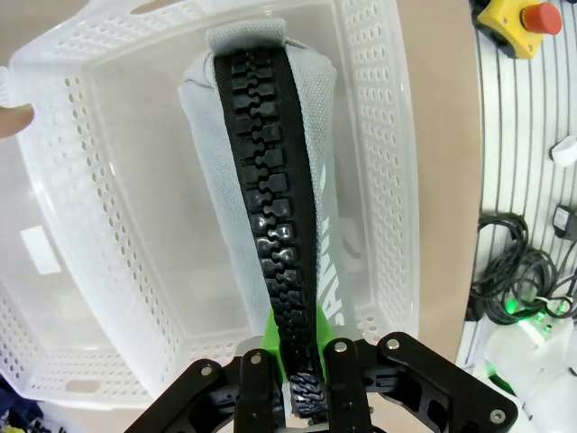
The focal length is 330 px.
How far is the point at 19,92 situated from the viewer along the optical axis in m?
0.131

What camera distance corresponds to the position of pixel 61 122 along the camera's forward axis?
6.74 inches

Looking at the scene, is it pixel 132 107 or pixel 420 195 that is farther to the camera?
pixel 420 195

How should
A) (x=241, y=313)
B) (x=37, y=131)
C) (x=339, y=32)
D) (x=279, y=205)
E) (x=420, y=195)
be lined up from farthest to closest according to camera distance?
(x=241, y=313) > (x=420, y=195) > (x=339, y=32) > (x=37, y=131) > (x=279, y=205)

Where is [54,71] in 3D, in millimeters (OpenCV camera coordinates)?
(-153, -98, 158)

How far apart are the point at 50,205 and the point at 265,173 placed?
0.153 metres

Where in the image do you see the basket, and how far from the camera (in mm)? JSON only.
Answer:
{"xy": [384, 136], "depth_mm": 183}

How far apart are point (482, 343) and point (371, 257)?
44.1 cm

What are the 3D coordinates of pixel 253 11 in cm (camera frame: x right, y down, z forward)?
(-2.3, -13.9, 18.4)

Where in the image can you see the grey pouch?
[318, 171]

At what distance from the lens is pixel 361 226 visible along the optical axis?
10.11 inches

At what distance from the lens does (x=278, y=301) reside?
0.111 metres

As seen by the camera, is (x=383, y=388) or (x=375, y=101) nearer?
(x=383, y=388)

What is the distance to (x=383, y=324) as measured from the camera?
0.268 metres

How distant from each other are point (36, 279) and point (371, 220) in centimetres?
33.3

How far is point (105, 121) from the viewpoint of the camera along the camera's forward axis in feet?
0.688

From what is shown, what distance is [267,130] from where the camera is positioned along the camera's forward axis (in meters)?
0.093

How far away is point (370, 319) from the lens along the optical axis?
0.277 meters

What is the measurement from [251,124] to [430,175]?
0.193 meters
